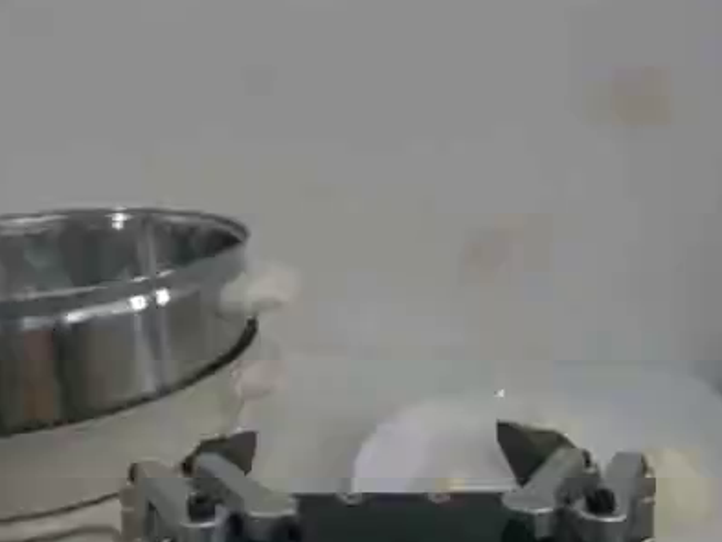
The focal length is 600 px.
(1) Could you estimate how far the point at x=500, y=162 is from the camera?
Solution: Approx. 28.6 in
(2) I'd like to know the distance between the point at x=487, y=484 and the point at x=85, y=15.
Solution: Approx. 27.7 in
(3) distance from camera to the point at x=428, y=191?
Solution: Approx. 29.4 in
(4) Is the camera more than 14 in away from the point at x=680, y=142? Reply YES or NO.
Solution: YES
